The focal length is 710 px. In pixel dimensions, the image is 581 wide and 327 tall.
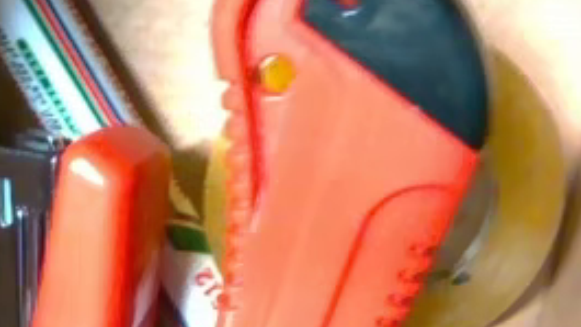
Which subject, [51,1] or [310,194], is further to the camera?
[51,1]

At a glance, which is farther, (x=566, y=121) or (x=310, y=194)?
(x=566, y=121)

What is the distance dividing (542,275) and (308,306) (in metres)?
0.058

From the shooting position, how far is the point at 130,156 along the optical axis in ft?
0.321

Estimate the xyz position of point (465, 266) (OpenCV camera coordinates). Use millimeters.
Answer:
(29, 18, 126)

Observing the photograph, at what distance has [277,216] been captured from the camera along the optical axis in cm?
9.5

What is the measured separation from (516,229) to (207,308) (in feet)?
0.174

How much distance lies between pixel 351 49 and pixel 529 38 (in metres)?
0.052

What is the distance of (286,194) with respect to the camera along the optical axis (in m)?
0.094

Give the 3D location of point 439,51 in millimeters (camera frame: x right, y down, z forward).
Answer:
(17, -13, 89)

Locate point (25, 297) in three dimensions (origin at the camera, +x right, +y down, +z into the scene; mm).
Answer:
(-46, 23, 118)

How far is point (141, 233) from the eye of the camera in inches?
4.04

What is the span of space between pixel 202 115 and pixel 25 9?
0.116ft

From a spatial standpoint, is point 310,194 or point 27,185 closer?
point 310,194

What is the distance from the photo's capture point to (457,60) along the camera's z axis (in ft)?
0.291

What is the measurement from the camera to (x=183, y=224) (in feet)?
0.385

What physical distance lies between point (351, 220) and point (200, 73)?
0.047 m

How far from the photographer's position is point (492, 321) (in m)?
0.127

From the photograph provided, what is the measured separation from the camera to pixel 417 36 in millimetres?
89

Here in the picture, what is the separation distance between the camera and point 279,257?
0.096m
